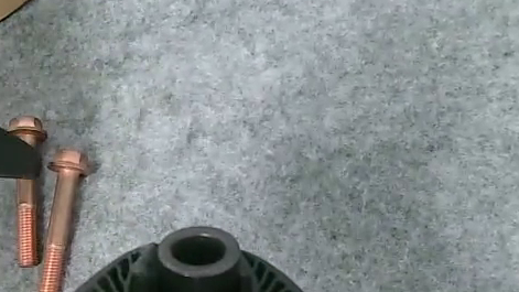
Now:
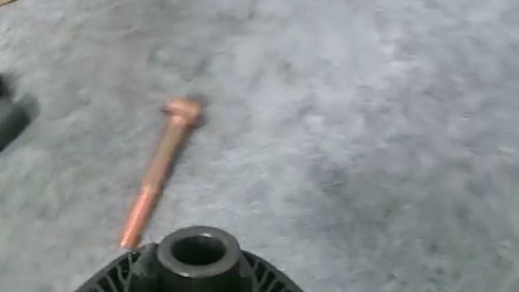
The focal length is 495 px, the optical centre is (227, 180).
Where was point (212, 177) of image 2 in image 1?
[119, 220]
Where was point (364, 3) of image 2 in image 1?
[228, 24]
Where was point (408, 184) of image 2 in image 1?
[300, 183]
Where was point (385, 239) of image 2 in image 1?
[290, 240]
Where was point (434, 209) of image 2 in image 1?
[328, 201]
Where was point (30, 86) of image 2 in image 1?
out of view
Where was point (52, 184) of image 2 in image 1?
out of view
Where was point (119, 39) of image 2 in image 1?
[7, 107]
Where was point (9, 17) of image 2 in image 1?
out of view
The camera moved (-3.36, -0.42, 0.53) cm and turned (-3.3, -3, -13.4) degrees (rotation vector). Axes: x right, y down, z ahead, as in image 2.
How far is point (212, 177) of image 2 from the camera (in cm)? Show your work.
Match in image 1: (119, 220)
Lens distortion: small
Without the rotation = (119, 220) rotated by (3.3, 3, 13.4) degrees = (143, 169)
Shift in x = 143 − 212 = -69 px
Pixels from centre = 143 − 227 = -84 px
Depth = (focal length × move right − pixels from centre × move ahead) ÷ shift = (495 × (-3.36) − (-84) × 0.53) ÷ (-69) = (-1663.2 − (-44.52)) ÷ (-69) = -1618.68 ÷ (-69) = 23.5 cm
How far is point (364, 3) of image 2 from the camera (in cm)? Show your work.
Match in image 1: (228, 24)
Lens distortion: small
Without the rotation = (228, 24) rotated by (3.3, 3, 13.4) degrees = (294, -1)
Shift in x = 294 − 364 = -70 px
Pixels from centre = 294 − 227 = 67 px
Depth = (focal length × move right − pixels from centre × move ahead) ÷ shift = (495 × (-3.36) − 67 × 0.53) ÷ (-70) = (-1663.2 − 35.51) ÷ (-70) = -1698.71 ÷ (-70) = 24.3 cm
